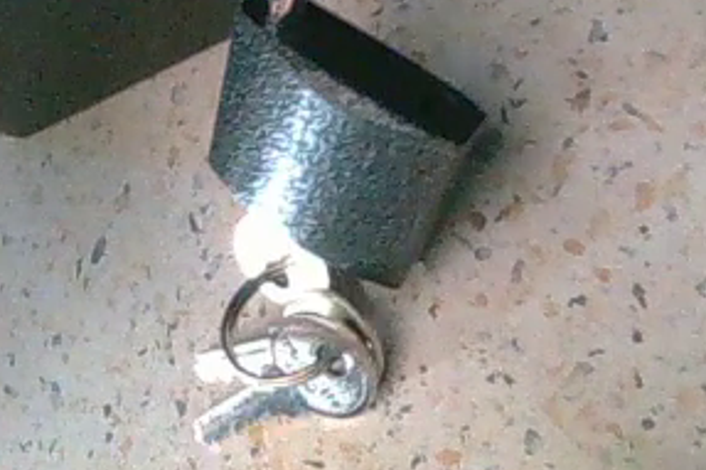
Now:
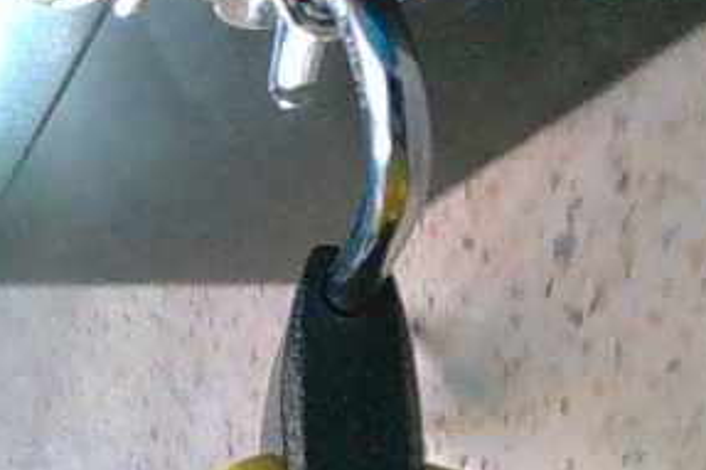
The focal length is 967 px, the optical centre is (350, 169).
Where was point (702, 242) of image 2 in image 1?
[652, 184]
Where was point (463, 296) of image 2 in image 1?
hidden
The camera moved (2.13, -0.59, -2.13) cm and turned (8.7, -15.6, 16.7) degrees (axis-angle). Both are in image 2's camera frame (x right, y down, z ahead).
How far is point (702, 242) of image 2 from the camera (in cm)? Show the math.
In image 1: (652, 184)
Lens distortion: small
With the camera's turn undone = (652, 184) rotated by (-8.7, 15.6, -16.7) degrees = (990, 200)
Parallax in x = 990 - 702 = 288 px
Pixels from centre = 990 - 350 = 640 px
Depth = (focal length · move right - pixels from centre · move ahead) / parallax = (967 · 2.13 - 640 · (-2.13)) / 288 = (2059.71 - (-1363.2)) / 288 = 3422.91 / 288 = 11.9 cm
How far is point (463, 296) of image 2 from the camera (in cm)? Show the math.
In image 1: hidden, so can't triangulate
Depth by eye ≈ 15.9 cm
